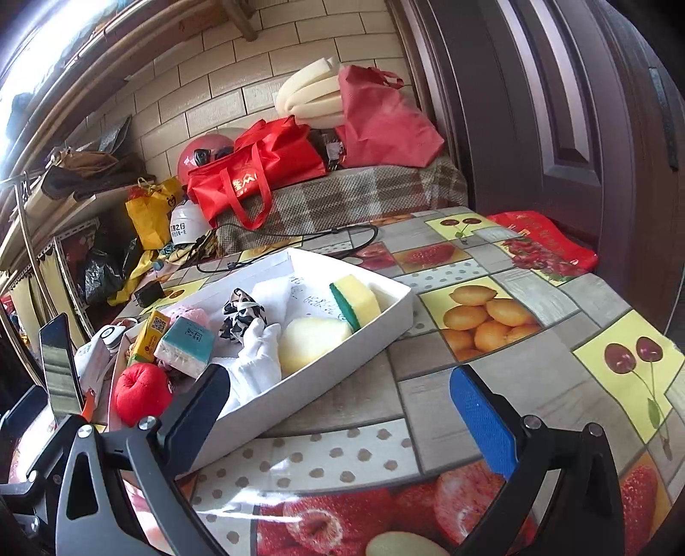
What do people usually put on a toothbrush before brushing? Toothpaste
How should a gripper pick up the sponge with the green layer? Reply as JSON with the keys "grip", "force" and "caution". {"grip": "pinch it across two opposite sides", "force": "light to moderate, since it is soft and squashes", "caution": "avoid dragging the nearby items along with it"}
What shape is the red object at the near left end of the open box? Roughly round
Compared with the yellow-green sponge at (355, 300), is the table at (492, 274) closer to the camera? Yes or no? no
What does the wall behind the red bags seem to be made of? Bricks or brick-like tiles
